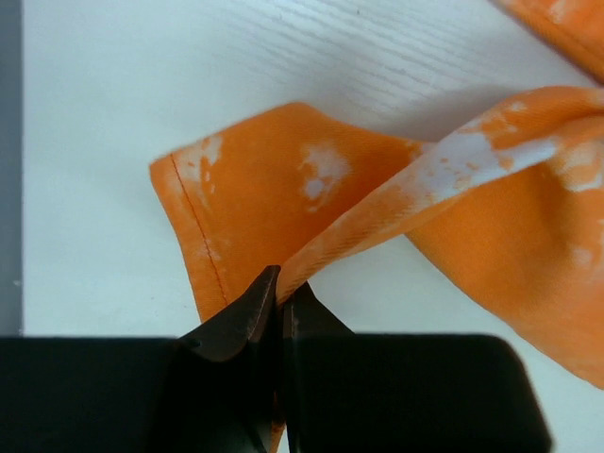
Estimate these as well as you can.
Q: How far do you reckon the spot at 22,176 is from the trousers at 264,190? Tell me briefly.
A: Estimated: 13.5 cm.
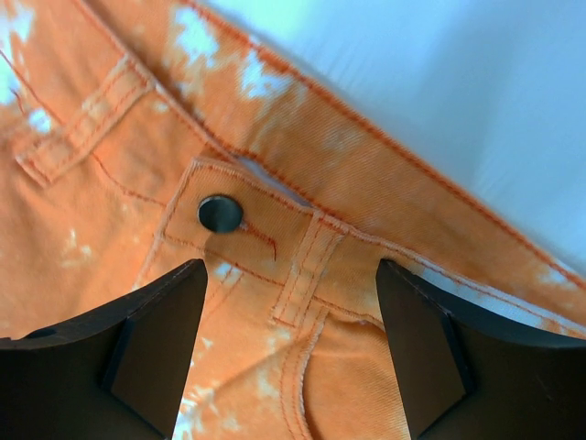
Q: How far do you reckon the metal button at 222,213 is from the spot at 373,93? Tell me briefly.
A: Estimated: 7.2 cm.
